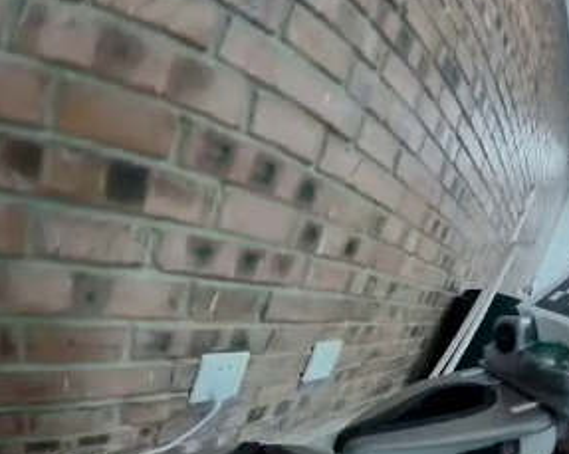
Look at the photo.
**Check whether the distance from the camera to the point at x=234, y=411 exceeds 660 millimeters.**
nope

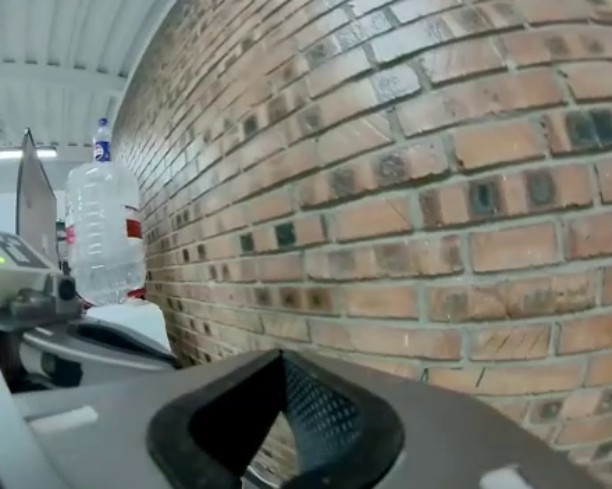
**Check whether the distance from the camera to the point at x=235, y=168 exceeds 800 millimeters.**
nope

